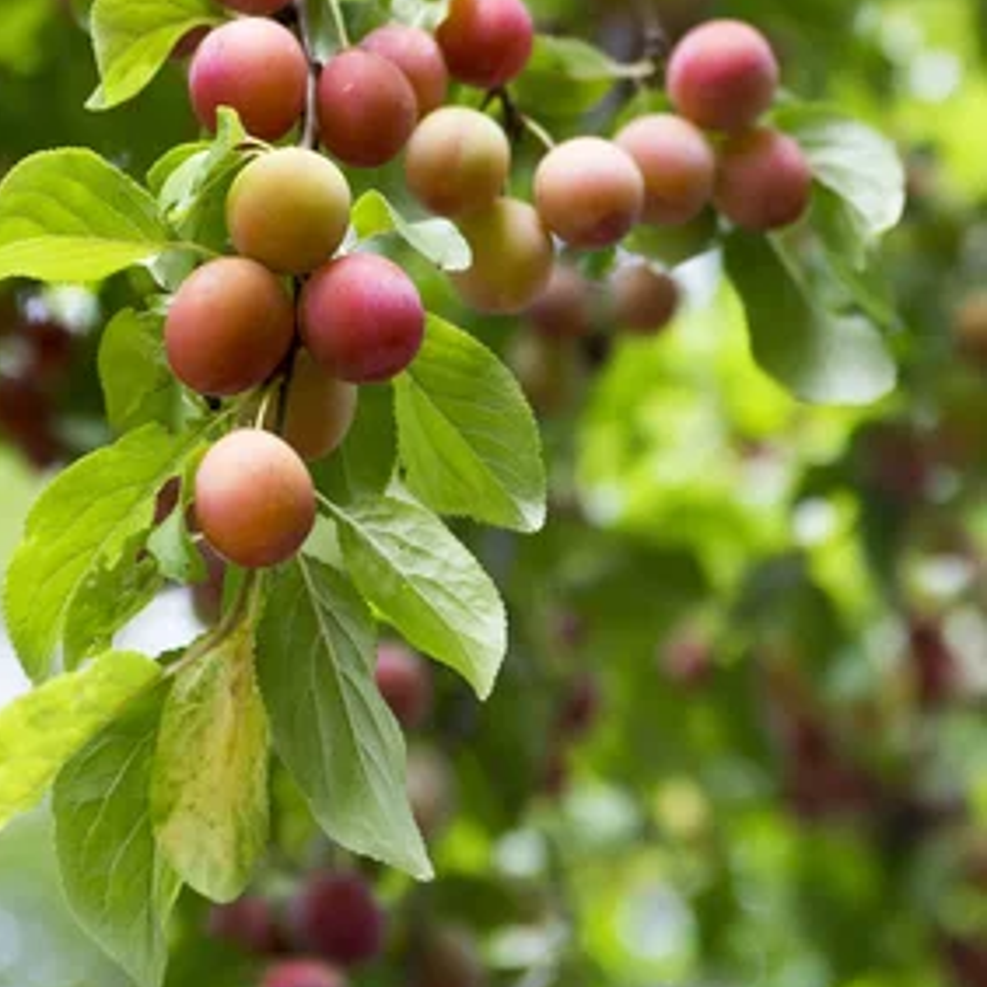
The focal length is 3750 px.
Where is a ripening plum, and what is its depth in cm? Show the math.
Location: (253, 498)
Opposite edges: (239, 428), (267, 565)
Apparent span = sqrt((267 - 239)^2 + (565 - 428)^2) = 140 px
True span: about 2.4 cm
Distance = focal length * true span / apparent span = 3750 * 2.4 / 140 = 64.3 cm
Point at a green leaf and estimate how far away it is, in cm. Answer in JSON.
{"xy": [117, 848], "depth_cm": 68.1}
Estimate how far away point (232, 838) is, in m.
0.67
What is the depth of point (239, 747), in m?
0.68
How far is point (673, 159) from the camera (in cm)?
81.3
